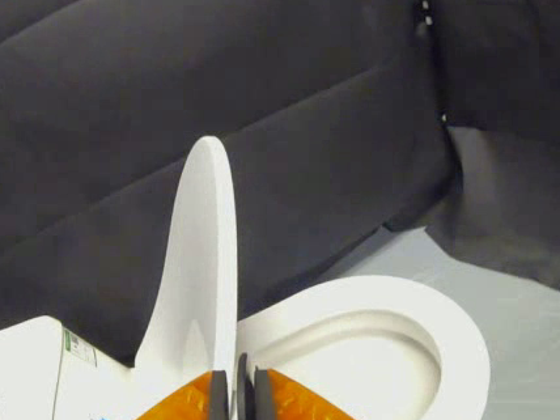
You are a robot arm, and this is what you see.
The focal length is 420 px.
Question: How far is the open bowl seen at (x=363, y=367) located from the point at (x=395, y=342), in inches? No need to be exact. Answer in a sentence.
Answer: The vector from the open bowl seen at (x=363, y=367) to the point at (x=395, y=342) has a length of 3 inches.

Question: Is the gap between the camera and the point at (x=59, y=272) smaller than 30 inches? (Y/N)
Answer: N

